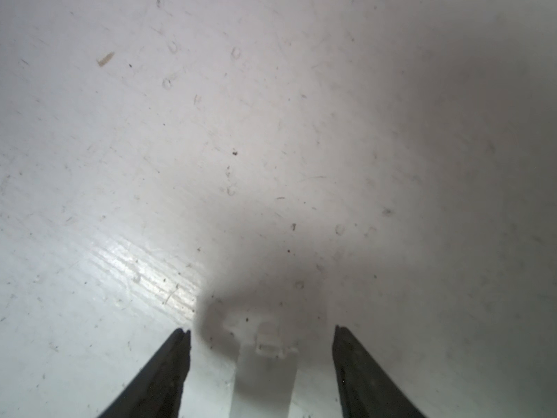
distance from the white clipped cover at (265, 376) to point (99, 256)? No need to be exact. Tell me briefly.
The distance of the white clipped cover at (265, 376) from point (99, 256) is about 0.09 m.

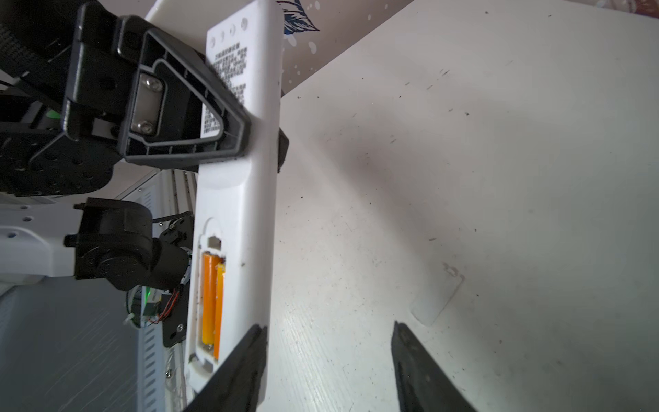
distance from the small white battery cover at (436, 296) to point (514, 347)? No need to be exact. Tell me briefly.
The distance of the small white battery cover at (436, 296) from point (514, 347) is about 0.07 m.

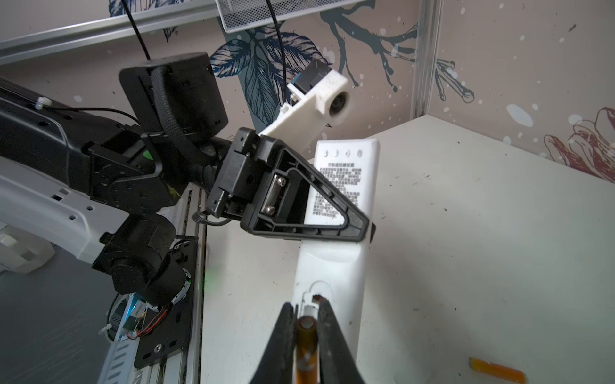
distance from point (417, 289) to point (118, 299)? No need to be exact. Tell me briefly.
The distance of point (417, 289) from point (118, 299) is about 0.50 m.

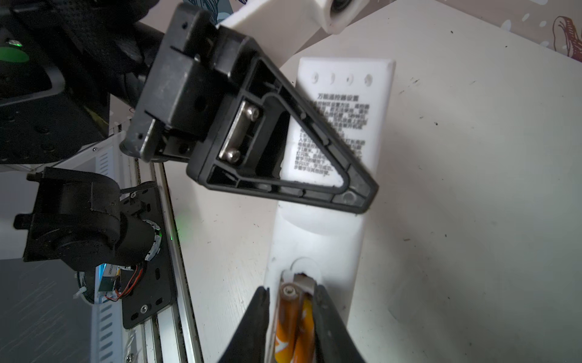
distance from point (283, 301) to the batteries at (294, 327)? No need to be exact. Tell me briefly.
The distance of point (283, 301) from the batteries at (294, 327) is about 0.01 m.

